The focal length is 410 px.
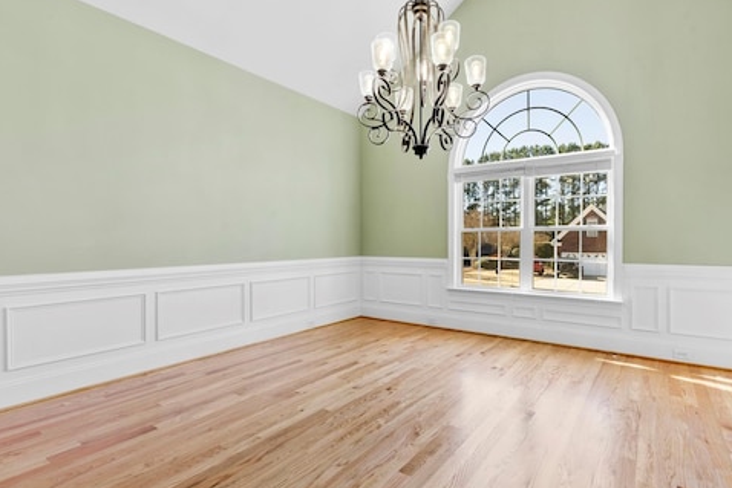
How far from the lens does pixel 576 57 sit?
3.94 metres

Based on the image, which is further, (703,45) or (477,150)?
(477,150)

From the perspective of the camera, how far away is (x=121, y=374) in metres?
3.49

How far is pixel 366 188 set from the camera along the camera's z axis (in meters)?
5.69

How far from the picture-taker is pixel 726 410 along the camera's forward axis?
93.6 inches

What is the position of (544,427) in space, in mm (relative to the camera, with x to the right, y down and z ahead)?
(1060, 1085, 2295)

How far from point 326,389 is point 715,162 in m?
3.78

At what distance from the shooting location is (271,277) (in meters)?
4.66

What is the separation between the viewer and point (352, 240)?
5681mm

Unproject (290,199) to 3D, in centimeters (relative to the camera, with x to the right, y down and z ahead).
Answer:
(-85, -52, 487)

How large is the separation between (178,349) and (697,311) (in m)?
4.63

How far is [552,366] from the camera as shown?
11.1 ft

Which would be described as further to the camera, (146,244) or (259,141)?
(259,141)

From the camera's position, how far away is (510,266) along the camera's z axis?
4.56m

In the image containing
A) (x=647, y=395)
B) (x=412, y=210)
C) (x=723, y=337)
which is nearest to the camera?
(x=647, y=395)

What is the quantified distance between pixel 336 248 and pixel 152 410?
2.97 meters

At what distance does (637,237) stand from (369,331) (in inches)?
120

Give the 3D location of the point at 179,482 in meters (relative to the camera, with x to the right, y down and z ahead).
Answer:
(-0.84, 1.10, 1.99)

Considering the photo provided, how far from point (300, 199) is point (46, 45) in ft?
8.27

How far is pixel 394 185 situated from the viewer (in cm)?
541

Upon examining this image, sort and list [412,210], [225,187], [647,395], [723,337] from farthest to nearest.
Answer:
1. [412,210]
2. [225,187]
3. [723,337]
4. [647,395]

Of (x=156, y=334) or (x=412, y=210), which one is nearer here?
(x=156, y=334)

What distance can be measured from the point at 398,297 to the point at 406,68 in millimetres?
3234
